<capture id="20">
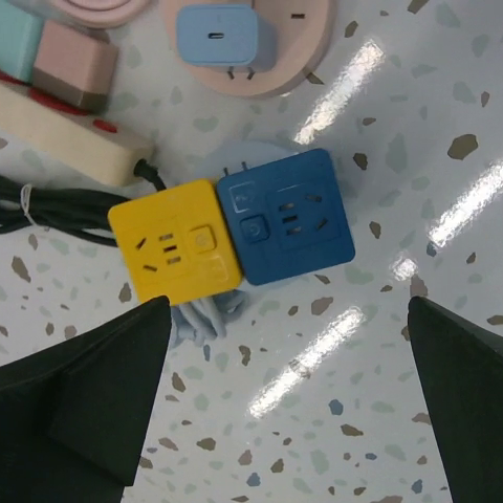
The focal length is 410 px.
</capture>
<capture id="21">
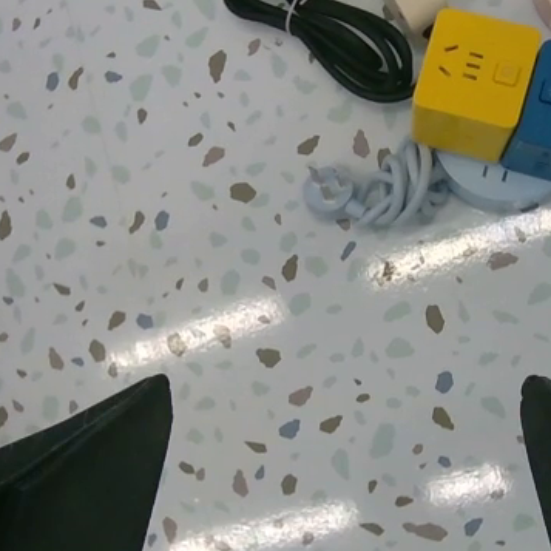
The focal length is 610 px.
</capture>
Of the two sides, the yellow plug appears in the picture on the right.
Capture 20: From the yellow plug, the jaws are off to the right as seen in the photo.
